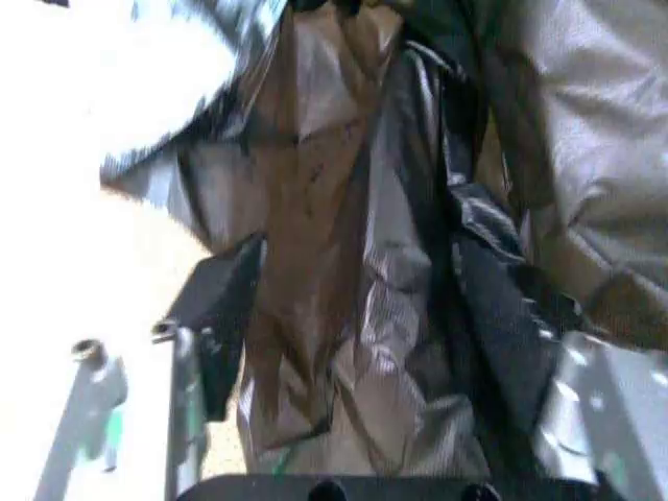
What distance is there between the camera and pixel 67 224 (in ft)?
1.09

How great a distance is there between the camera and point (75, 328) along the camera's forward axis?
308 mm

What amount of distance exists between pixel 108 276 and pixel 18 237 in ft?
0.28

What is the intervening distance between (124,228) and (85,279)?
0.05 meters

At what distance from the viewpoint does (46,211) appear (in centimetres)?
33.0

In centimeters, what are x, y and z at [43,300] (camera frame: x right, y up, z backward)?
(-26.7, -3.1, -30.9)

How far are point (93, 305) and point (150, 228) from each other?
0.07 m

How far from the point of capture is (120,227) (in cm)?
34.2

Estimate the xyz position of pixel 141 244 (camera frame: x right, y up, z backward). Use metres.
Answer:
(-0.194, 0.008, -0.342)

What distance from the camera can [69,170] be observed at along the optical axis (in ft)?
1.14

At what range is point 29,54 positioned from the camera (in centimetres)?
37.0

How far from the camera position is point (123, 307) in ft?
1.06

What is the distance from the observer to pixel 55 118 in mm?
357

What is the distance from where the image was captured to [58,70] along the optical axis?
373mm

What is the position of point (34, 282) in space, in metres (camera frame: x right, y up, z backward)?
(-0.276, -0.019, -0.311)
